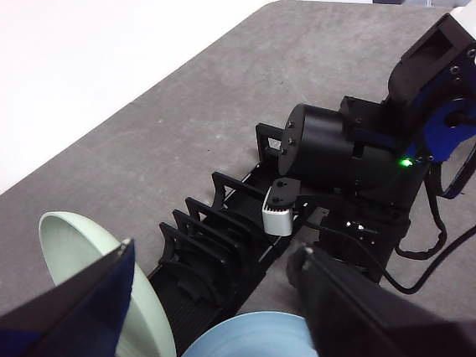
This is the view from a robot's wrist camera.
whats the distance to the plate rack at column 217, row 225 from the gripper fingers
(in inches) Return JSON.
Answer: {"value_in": 12.2}
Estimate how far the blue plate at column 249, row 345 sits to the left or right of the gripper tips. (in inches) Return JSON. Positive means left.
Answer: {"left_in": -1.4}
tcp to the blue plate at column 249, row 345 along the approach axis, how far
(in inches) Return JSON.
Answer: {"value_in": 7.5}
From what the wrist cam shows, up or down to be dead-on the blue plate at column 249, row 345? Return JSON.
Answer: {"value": "down"}
